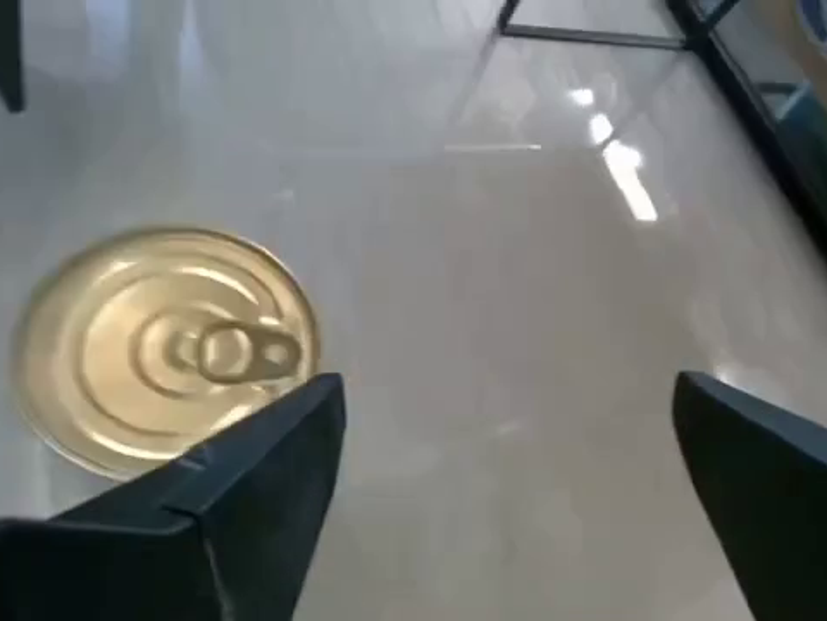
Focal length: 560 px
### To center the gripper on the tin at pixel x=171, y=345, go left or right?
left

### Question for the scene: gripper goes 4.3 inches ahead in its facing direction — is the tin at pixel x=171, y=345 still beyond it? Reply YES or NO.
NO

